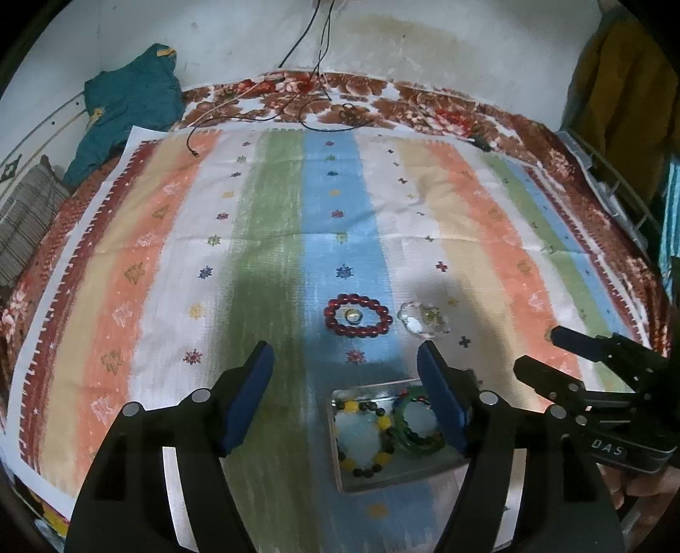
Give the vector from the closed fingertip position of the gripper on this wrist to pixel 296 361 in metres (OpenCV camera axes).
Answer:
(-0.052, 0.052, 0.138)

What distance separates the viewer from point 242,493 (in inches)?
6.81

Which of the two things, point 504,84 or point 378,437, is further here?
point 504,84

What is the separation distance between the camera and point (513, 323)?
0.329m

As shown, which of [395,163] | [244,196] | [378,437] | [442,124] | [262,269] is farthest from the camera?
[442,124]

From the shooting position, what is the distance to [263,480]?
0.606 feet

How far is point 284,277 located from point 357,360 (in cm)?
13.7

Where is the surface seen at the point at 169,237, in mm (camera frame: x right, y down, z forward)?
(-276, -68, 341)

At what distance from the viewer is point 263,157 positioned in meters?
0.484

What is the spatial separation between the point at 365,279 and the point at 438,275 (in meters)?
0.108

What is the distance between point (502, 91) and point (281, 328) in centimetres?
123.0

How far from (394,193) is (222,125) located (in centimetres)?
50.6

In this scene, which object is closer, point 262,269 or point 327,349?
point 327,349

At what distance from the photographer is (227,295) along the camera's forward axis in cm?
30.0

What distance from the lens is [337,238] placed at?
0.378 m

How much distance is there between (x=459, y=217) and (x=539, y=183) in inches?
20.69

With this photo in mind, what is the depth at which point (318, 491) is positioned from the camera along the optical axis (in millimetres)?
186

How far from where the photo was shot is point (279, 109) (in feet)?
2.065

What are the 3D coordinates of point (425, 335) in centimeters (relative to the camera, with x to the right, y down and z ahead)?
(9.8, 6.7, 30.3)

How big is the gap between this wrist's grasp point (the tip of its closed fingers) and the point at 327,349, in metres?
0.160

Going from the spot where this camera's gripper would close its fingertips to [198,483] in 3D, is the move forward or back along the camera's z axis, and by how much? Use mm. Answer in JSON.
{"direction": "back", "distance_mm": 89}

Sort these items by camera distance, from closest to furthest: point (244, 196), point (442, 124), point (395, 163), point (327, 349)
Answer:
point (327, 349)
point (244, 196)
point (395, 163)
point (442, 124)

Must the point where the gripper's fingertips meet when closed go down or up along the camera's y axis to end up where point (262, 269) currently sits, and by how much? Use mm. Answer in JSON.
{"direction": "up", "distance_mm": 49}

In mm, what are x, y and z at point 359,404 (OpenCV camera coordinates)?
(15, 125, 244)

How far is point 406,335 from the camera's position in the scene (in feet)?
1.000

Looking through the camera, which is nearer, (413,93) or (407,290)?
(407,290)

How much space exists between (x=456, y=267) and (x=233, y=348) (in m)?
0.324
